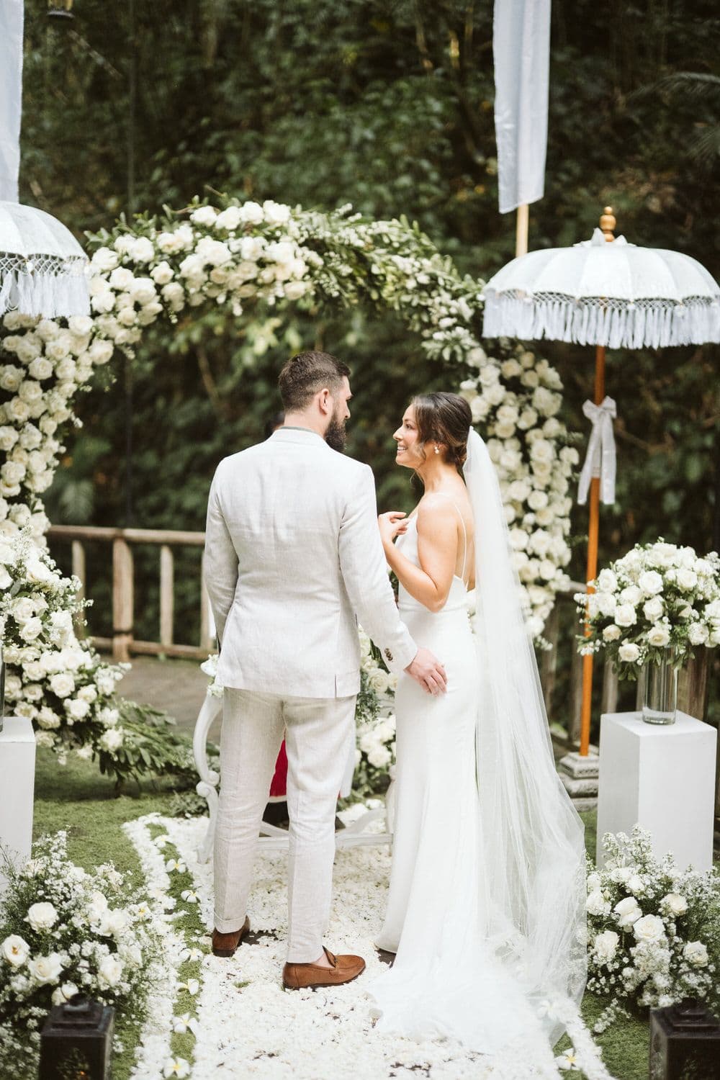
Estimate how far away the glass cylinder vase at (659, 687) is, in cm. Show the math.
Edge pixels: (663, 650), (658, 724)
Physical size ~ 25.7 cm
Size in the image = sqrt((663 - 658)**2 + (724 - 650)**2) = 74 px
Focal length ~ 1130 px
Depth = focal length * physical size / size in the image = 1130 * 25.7 / 74 = 392.4 cm
